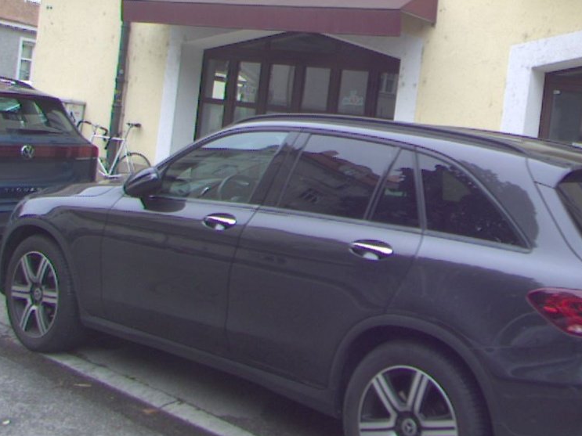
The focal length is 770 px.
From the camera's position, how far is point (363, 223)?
3572 millimetres

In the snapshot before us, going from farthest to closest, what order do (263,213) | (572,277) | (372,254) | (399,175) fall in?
(263,213)
(399,175)
(372,254)
(572,277)

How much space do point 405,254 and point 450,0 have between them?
21.3 feet

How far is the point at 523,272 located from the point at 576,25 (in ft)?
19.7

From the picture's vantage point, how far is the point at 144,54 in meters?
12.7

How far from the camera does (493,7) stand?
8751 millimetres

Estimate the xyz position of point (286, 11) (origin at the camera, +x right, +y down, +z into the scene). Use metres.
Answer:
(-0.05, -2.50, 9.77)

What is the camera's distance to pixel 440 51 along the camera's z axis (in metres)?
9.25

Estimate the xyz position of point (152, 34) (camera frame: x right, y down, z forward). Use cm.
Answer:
(-210, -277, 1256)

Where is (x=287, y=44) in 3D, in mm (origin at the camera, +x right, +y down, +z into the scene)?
(-44, -2824, 13163)

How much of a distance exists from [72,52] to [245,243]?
10.7 meters

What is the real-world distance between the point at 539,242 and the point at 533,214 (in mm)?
119

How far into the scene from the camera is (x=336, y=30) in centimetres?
932

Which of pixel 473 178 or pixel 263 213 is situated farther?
pixel 263 213

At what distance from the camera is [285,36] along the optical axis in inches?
452

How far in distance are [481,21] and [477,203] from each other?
19.6 feet

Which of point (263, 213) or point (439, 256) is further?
point (263, 213)

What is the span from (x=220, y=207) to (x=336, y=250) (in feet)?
2.63

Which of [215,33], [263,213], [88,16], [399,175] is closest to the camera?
[399,175]

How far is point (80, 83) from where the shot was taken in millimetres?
13686

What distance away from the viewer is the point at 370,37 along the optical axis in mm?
9775

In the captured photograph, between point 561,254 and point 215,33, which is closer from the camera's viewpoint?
point 561,254

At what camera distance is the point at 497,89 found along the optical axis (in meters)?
8.77
